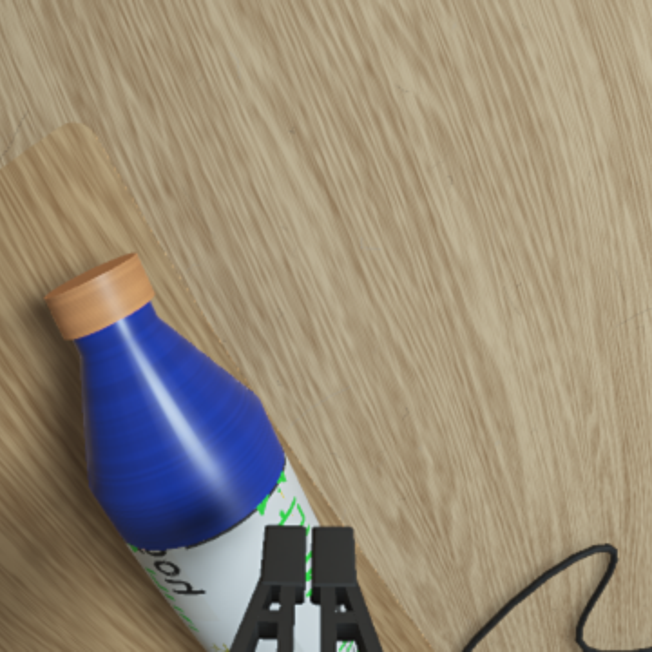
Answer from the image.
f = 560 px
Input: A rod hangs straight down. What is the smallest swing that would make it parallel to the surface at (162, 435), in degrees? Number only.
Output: 62
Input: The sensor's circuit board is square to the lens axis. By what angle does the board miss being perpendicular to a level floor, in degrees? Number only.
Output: 70
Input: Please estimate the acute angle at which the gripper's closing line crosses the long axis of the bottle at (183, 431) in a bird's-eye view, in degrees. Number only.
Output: 68
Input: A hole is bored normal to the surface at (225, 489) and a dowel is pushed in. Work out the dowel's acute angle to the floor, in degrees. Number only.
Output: 62
